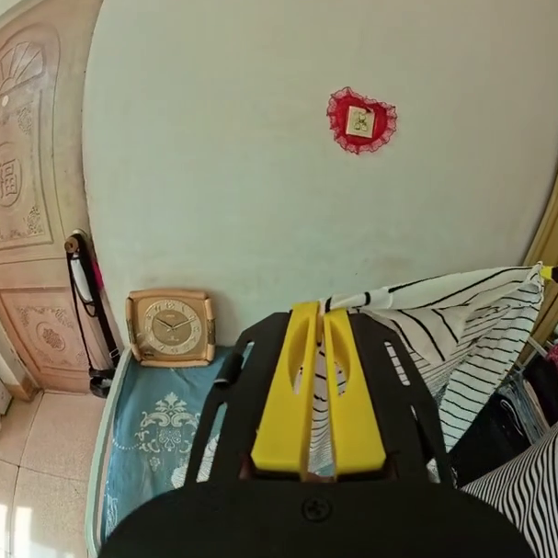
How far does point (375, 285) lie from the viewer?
0.84 meters

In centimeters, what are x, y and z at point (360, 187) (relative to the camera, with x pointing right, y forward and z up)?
(22.1, 68.2, 26.2)

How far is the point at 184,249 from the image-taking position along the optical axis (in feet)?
2.30

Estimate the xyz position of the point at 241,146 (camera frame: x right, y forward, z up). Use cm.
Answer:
(-10.0, 60.4, 32.7)

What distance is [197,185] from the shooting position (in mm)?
632

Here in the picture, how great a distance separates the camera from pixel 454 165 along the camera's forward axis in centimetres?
66.8

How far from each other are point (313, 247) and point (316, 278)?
0.329 ft

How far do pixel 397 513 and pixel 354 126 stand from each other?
0.74 m

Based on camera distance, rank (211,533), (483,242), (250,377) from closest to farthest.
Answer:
1. (211,533)
2. (250,377)
3. (483,242)

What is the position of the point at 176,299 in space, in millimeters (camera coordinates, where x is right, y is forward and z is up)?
(-302, 731, -53)

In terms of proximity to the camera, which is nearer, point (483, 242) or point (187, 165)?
point (187, 165)

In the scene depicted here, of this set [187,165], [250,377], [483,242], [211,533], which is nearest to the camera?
[211,533]

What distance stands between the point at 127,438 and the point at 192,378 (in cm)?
27.1

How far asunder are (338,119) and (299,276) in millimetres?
454

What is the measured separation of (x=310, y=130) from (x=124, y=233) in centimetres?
55.3

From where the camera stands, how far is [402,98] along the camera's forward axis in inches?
22.35

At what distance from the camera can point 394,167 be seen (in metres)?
0.66

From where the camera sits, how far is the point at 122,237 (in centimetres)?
65.7

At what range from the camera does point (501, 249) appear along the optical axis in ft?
2.77

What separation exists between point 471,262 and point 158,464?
1246 millimetres

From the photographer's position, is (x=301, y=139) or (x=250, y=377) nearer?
(x=250, y=377)

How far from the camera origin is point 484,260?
858 mm

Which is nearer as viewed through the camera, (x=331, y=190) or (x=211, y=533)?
(x=211, y=533)
